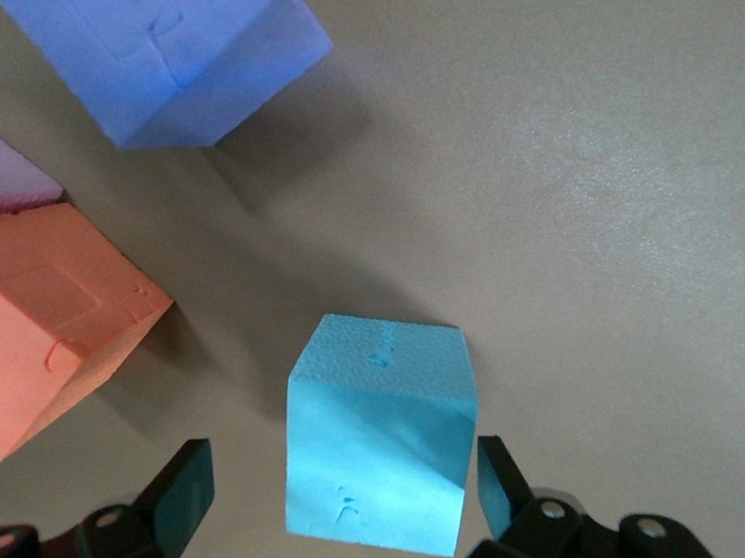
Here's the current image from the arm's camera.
(1) Side offset from my fingertips to the lilac block seen at column 27, row 188?
[A] right by 13cm
[B] left by 13cm
Solution: [B]
(2) How much do I need to move up or down, in my own frame, to center the gripper on the light blue block seen at column 384, row 403?
[A] down by 3cm
[B] up by 3cm
Solution: [B]
(3) Which direction and how far sideways to align the fingertips with the orange block seen at column 78, row 307?
[A] right by 9cm
[B] left by 9cm
Solution: [B]
(4) Can you tell how far the orange block seen at column 78, row 307 is from the camera?
[A] 69cm
[B] 33cm
[C] 16cm
Solution: [C]
(5) Do we move right or left to line up with the light blue block seen at column 384, row 403?
[A] right
[B] left
Solution: [A]
(6) Looking at this photo, what's the depth of the light blue block seen at column 384, row 403?
[A] 13cm
[B] 6cm
Solution: [A]
(7) Where does the lilac block seen at column 27, row 188 lie vertically with respect to the gripper's line of approach, according to the wrist camera?
[A] up by 9cm
[B] down by 9cm
Solution: [A]
